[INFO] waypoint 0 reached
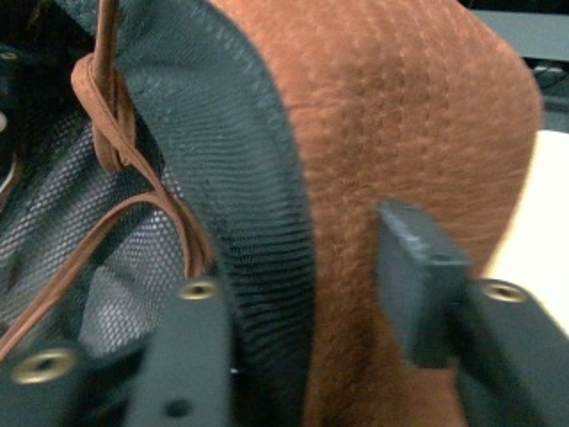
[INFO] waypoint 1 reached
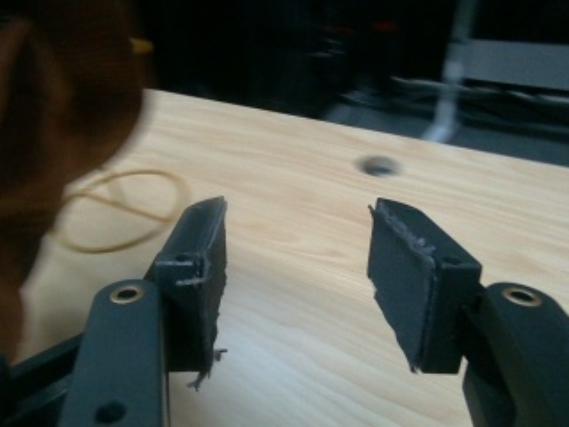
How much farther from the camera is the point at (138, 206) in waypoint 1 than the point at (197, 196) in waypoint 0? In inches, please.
14.9 inches
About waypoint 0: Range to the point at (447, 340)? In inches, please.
about 2.9 inches
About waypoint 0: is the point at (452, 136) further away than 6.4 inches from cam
no
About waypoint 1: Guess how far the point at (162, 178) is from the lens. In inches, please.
about 20.2 inches
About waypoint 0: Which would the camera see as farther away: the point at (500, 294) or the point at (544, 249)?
the point at (544, 249)
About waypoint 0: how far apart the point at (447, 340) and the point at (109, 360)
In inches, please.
about 2.4 inches
